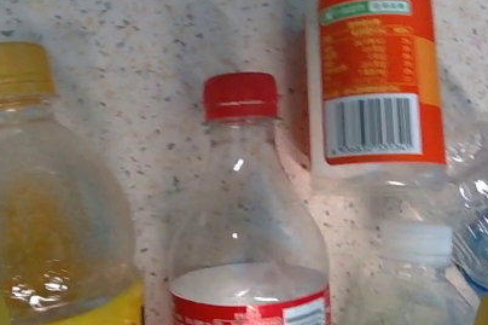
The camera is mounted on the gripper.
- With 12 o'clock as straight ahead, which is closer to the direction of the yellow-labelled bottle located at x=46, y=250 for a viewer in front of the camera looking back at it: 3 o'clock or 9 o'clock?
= 3 o'clock
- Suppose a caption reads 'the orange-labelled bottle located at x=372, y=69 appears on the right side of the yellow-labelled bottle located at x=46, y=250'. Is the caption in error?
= no
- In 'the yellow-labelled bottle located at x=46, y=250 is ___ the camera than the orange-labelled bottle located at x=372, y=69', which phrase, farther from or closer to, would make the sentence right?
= closer to
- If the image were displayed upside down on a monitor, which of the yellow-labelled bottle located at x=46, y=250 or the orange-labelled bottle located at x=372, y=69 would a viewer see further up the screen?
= the yellow-labelled bottle
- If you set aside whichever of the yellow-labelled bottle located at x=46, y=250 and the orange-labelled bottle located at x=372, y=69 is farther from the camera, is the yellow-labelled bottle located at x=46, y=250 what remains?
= yes
